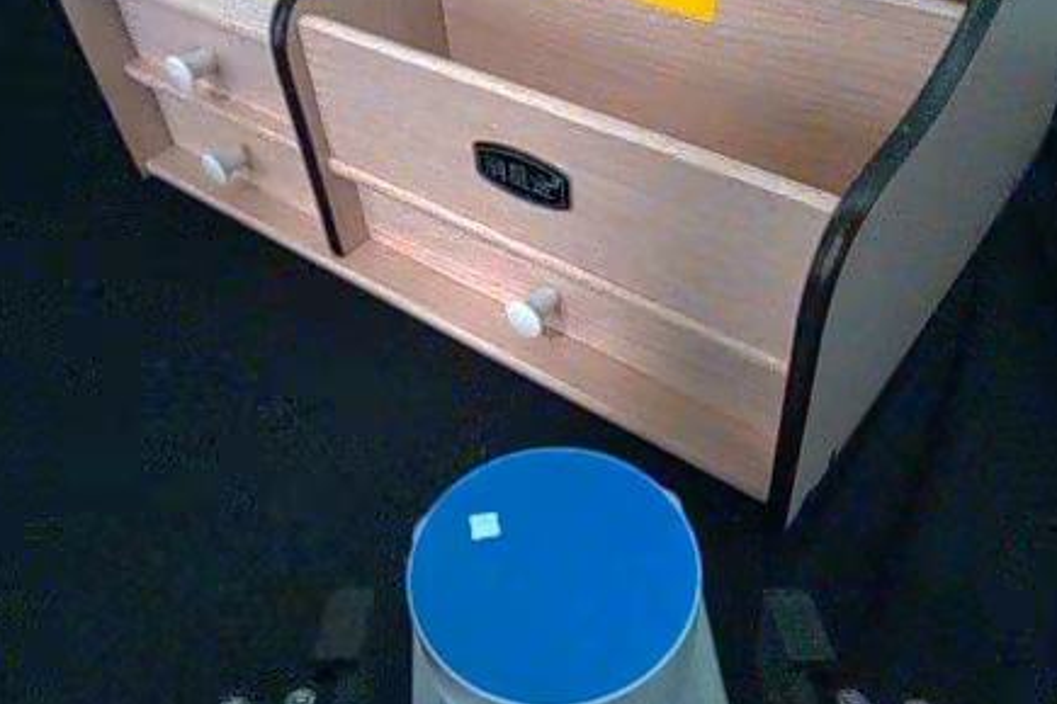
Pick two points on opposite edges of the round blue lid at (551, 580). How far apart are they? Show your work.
Real size ~ 5.3 cm
Endpoints: (409, 580), (701, 580)
Apparent size = 701 - 409 = 292 px
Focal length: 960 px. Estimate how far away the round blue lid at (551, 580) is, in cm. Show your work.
Depth = focal length * real size / apparent size = 960 * 5.3 / 292 = 17.4 cm
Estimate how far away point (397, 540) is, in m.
0.250
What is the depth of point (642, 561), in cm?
17.3
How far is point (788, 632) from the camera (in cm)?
14.8
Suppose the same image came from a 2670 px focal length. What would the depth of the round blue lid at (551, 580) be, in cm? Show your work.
Depth = focal length * real size / apparent size = 2670 * 5.3 / 292 = 48.5 cm
